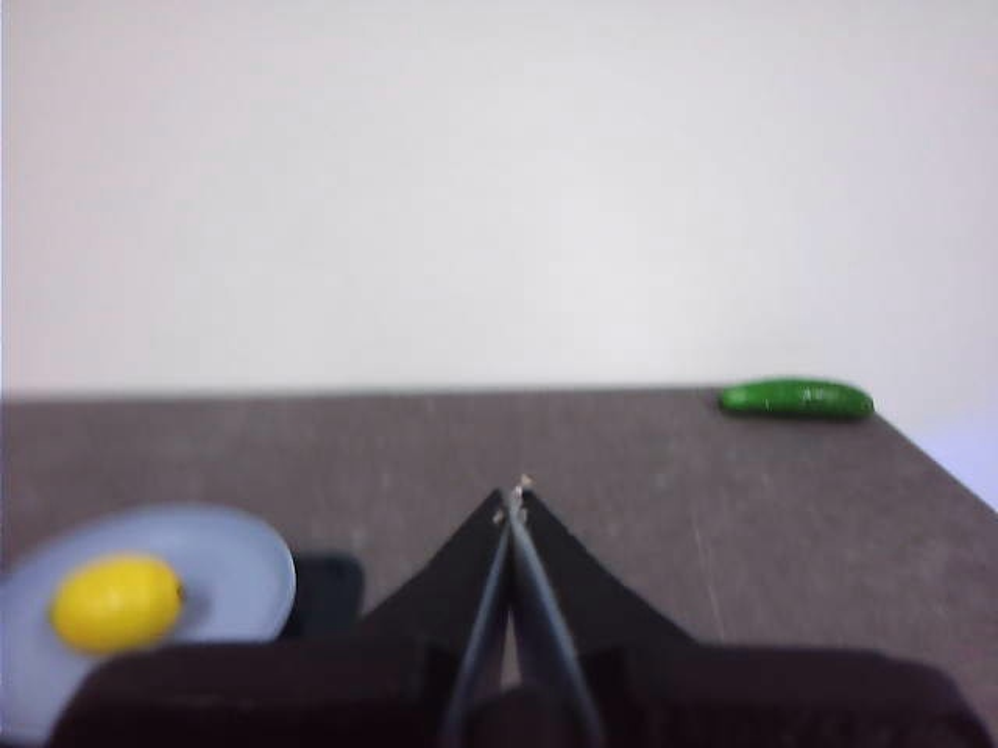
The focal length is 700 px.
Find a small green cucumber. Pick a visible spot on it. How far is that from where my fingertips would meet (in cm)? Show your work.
Where the fingertips would meet: at (517, 540), depth ~ 12.3 cm
Small green cucumber: at (796, 399), depth ~ 78.4 cm
Ahead = object depth - fingertip depth = 78.4 - 12.3 = 66.1 cm
Right of the fingertips ~ 31.5 cm
Down from the fingertips ~ 0.1 cm
Distance = sqrt(ahead**2 + right**2 + down**2) = sqrt(66.1**2 + 31.5**2 + 0.1**2) = 73.2 cm
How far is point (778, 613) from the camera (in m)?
0.507
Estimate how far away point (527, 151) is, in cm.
73.1
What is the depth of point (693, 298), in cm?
81.2
